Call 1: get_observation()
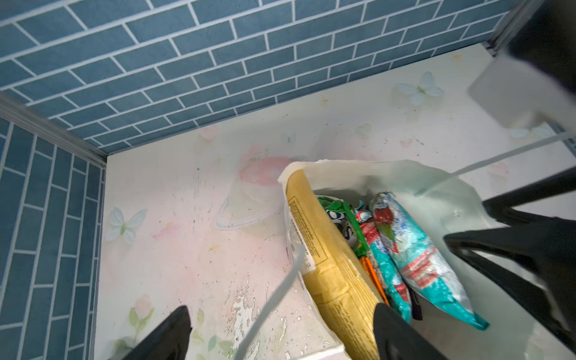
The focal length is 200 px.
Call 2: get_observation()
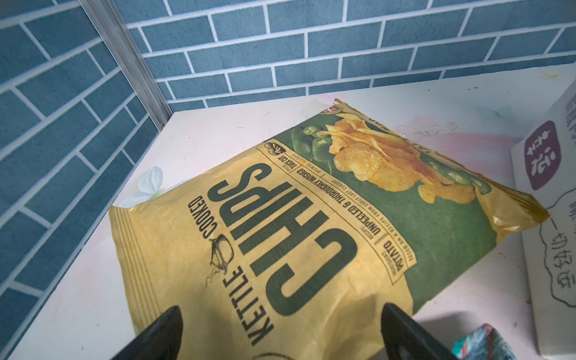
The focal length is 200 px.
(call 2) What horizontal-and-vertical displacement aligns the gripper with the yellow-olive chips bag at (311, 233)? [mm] Right: 20 mm and up: 14 mm.
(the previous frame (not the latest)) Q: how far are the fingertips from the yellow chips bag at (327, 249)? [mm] Approximately 111 mm.
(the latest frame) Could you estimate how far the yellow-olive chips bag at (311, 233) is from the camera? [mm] Approximately 122 mm.
